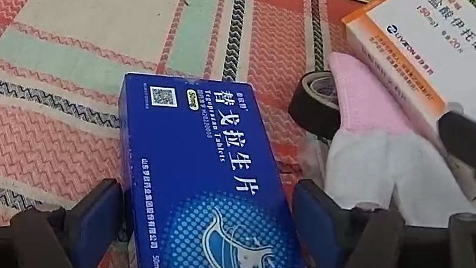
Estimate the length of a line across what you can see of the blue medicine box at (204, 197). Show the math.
Real size ≈ 5.3 cm
Edges: (126, 205), (283, 190)
Size in the image = sqrt((283 - 126)^2 + (205 - 190)^2) = 158 px
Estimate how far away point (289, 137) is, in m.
0.213
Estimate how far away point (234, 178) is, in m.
0.151
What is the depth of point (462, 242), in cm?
7.9
